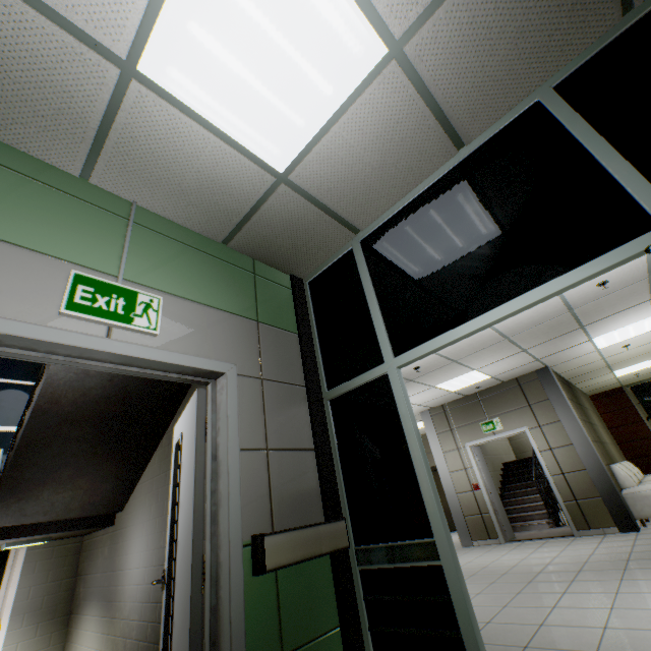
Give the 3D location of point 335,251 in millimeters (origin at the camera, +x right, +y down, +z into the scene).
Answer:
(92, -699, 3084)

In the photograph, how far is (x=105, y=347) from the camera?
1708mm

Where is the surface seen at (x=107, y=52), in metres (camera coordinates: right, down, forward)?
(-1.08, -1.35, 1.61)

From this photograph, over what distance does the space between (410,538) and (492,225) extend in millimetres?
2015

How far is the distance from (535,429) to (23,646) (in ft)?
32.6

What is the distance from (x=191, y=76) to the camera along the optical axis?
1.74m

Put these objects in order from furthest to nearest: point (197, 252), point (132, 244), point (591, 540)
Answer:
point (591, 540), point (197, 252), point (132, 244)

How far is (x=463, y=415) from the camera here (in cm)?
858

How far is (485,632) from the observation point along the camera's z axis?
3.05 metres

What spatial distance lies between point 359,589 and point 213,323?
198 centimetres

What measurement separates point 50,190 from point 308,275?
2027mm

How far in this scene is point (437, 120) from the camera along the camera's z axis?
218 cm

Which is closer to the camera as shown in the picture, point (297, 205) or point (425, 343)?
point (425, 343)

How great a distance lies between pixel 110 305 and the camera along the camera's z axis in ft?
5.98

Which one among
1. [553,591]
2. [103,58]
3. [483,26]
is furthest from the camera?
[553,591]

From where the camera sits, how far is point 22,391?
6359mm

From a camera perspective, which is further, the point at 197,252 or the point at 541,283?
the point at 197,252

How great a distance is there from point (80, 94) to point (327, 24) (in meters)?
1.34

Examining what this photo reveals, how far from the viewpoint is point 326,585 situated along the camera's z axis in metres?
1.99

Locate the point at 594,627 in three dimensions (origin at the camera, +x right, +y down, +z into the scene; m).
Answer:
(2.27, 2.55, 2.75)

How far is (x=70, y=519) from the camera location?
4.69 metres

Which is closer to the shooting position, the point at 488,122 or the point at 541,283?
the point at 541,283

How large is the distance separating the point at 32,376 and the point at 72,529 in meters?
3.53
